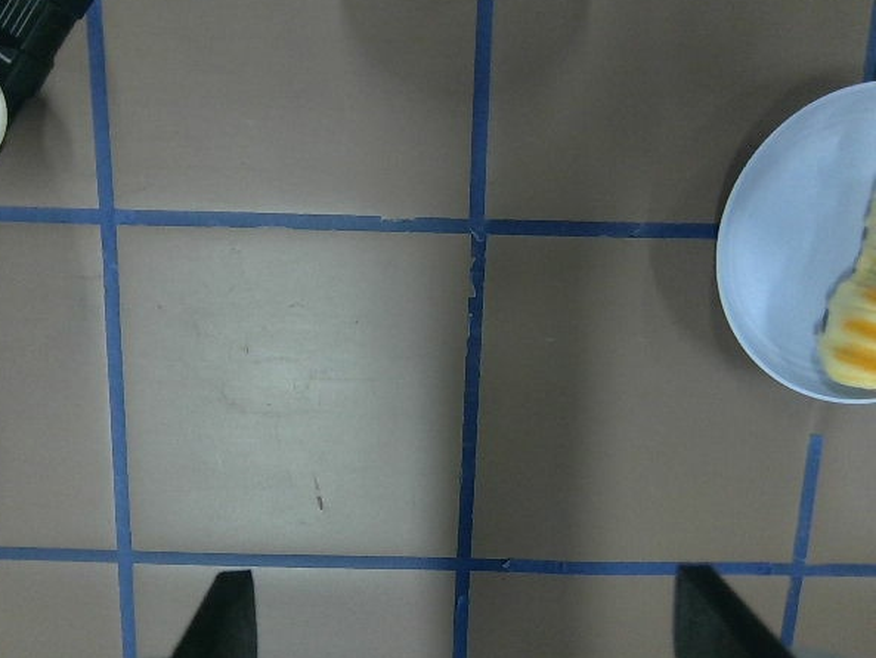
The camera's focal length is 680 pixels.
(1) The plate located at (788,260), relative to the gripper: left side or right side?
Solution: right
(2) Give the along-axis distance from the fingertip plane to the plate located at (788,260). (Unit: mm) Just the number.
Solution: 299
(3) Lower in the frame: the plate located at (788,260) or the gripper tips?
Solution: the gripper tips
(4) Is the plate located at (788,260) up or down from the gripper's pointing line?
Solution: up
